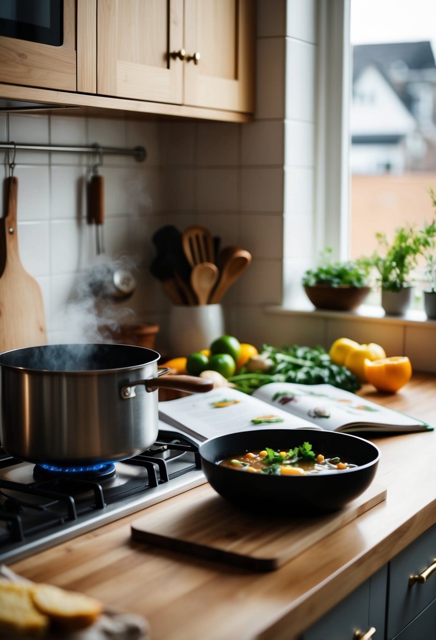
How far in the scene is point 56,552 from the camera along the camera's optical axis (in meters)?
0.91

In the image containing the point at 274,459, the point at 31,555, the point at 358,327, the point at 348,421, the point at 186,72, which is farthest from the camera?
the point at 358,327

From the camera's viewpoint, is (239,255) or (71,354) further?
(239,255)

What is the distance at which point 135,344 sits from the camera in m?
1.91

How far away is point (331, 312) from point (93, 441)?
1.19 m

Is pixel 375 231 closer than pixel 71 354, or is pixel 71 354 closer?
pixel 71 354

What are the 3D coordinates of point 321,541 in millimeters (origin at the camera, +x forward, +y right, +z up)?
(945, 131, -280)

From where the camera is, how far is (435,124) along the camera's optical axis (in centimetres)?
206

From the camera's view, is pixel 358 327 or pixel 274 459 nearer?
pixel 274 459

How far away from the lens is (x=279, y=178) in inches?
81.0

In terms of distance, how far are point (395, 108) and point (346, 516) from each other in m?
1.45

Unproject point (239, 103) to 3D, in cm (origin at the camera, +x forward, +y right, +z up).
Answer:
(194, 6, 56)

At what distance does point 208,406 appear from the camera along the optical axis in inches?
58.9

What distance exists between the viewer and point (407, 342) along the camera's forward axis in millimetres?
1987

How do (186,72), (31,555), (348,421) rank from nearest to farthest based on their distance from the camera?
(31,555)
(348,421)
(186,72)

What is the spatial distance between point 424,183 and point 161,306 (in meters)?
0.82

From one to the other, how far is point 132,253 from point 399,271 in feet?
2.39

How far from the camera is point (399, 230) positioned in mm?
2010

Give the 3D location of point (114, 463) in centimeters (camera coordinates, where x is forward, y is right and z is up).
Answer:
(119, -16, -23)

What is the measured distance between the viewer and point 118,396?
3.29 feet

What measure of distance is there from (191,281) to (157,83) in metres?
0.54

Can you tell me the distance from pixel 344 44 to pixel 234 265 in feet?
2.36

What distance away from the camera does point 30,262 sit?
5.83ft
